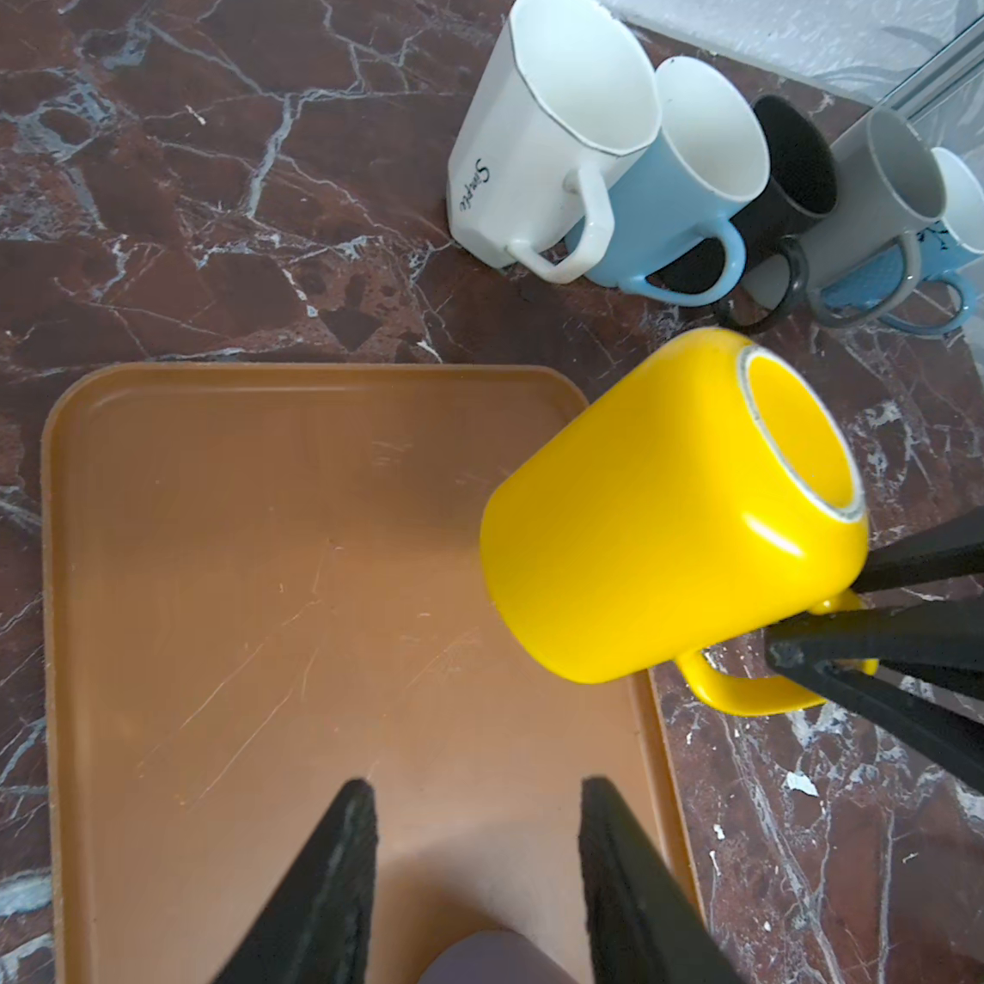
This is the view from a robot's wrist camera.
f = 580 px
Say someone nudges the yellow mug straight away from the middle of the picture. Would it slide right or left?

Right

Would a sideways shift to the camera's right take the gripper toward or away from the yellow mug?

Toward

